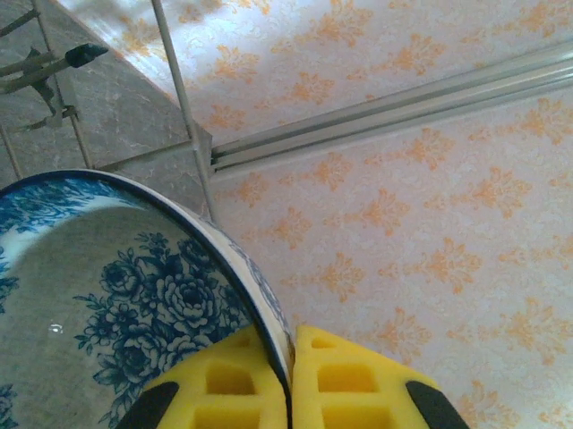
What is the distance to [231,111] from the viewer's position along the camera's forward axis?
462mm

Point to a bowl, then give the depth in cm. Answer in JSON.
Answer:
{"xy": [117, 296], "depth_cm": 12.6}

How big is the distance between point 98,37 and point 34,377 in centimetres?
33.8

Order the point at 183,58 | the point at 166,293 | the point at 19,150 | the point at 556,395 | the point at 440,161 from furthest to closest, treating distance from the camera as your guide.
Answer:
the point at 440,161 > the point at 183,58 > the point at 556,395 > the point at 19,150 > the point at 166,293

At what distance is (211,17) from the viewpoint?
1.100 feet

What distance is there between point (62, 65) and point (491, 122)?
41.6cm

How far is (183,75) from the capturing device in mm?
401

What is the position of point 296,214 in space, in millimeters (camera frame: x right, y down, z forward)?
(9, 3, 471)

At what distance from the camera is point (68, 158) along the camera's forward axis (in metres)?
0.294

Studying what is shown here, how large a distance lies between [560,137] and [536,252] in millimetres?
129

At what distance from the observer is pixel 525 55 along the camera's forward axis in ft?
1.233

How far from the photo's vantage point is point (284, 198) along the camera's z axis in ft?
1.601

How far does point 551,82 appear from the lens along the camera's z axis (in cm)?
37.9

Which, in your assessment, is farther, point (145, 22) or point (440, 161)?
point (440, 161)

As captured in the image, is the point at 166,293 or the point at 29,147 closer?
the point at 166,293

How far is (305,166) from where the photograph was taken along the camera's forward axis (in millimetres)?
489

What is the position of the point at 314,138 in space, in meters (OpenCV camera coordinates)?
(0.033, -0.099, 0.471)

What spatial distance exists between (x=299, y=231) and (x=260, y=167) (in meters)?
0.123
